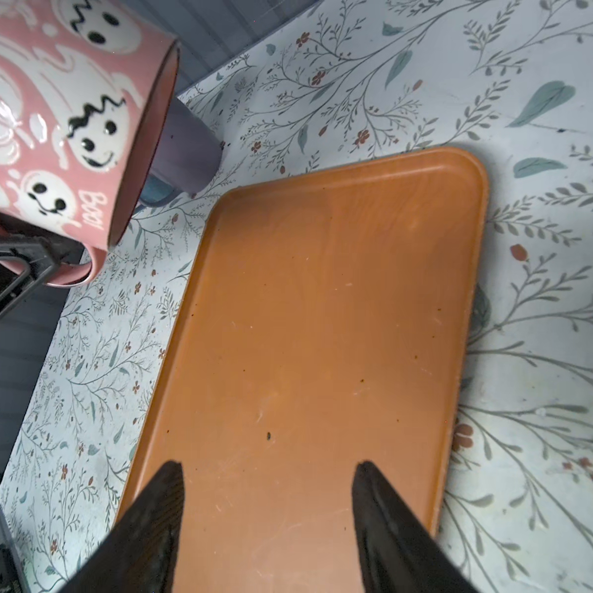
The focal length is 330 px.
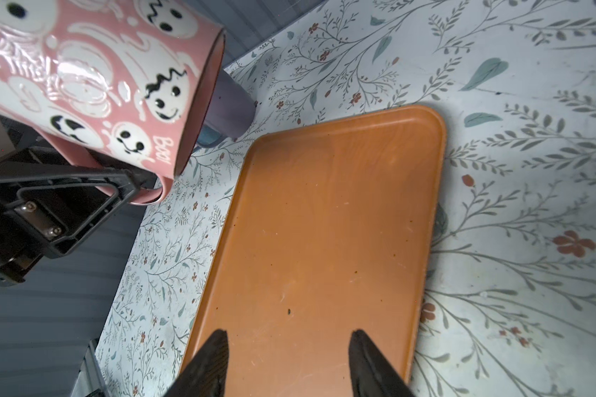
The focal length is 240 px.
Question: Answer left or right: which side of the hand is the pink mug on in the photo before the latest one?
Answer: left

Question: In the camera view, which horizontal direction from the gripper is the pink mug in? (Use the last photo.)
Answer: left

